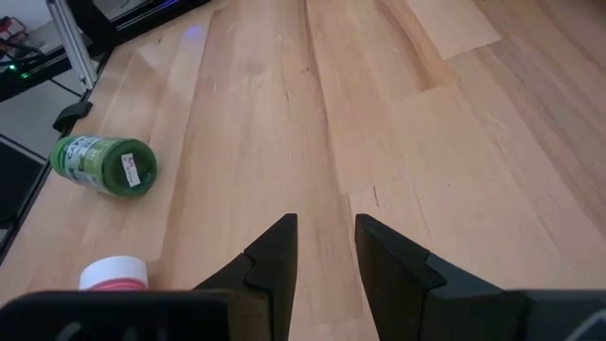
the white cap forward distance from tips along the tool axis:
5.9 cm.
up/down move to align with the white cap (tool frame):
Down: 6.5 cm.
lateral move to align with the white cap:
Left: 12.3 cm.
